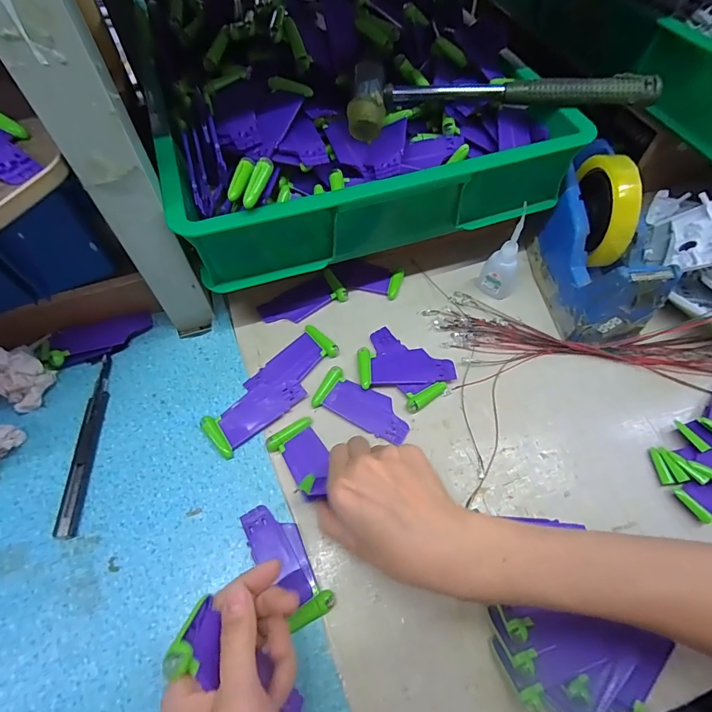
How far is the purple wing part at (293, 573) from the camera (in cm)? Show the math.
Opposite edges: (255, 507), (315, 620)
Physical size across the line of sight: about 9.7 cm
Size in the image = sqrt((315 - 255)^2 + (620 - 507)^2) = 128 px
Focal length: about 410 px
Distance from the camera = focal length * physical size / size in the image = 410 * 9.7 / 128 = 31.1 cm
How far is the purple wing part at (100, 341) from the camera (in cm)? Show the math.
Opposite edges: (35, 352), (153, 326)
Physical size across the line of sight: about 12.0 cm
Size in the image = sqrt((153 - 35)^2 + (352 - 326)^2) = 121 px
Distance from the camera = focal length * physical size / size in the image = 410 * 12.0 / 121 = 40.7 cm
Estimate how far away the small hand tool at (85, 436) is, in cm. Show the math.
Opposite edges: (110, 355), (62, 539)
Physical size across the line of sight: about 16.7 cm
Size in the image = sqrt((110 - 62)^2 + (539 - 355)^2) = 190 px
Distance from the camera = focal length * physical size / size in the image = 410 * 16.7 / 190 = 36.0 cm
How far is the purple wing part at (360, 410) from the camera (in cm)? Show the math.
Opposite edges: (320, 384), (409, 429)
Physical size across the line of sight: about 9.1 cm
Size in the image = sqrt((409 - 320)^2 + (429 - 384)^2) = 100 px
Distance from the camera = focal length * physical size / size in the image = 410 * 9.1 / 100 = 37.3 cm
